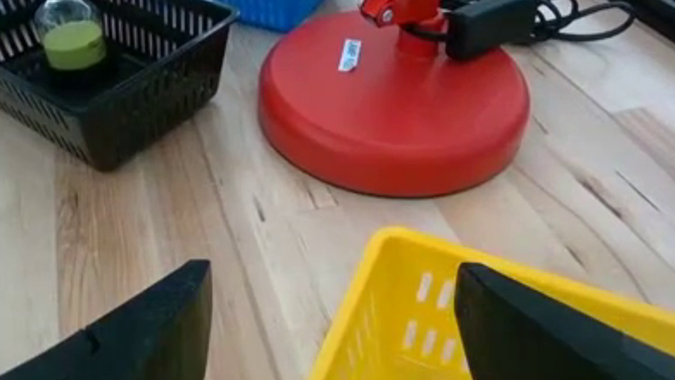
Operator: whats the distance to the black slatted plastic basket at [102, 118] from the gripper fingers
Robot: 175 millimeters
